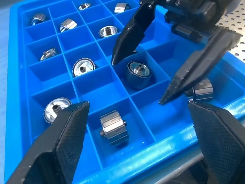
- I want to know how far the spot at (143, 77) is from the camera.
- 18.9 cm
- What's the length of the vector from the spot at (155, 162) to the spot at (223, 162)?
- 5.1 cm
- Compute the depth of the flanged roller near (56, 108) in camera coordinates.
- 16.8 cm
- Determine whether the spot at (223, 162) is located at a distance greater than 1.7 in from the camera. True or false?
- true
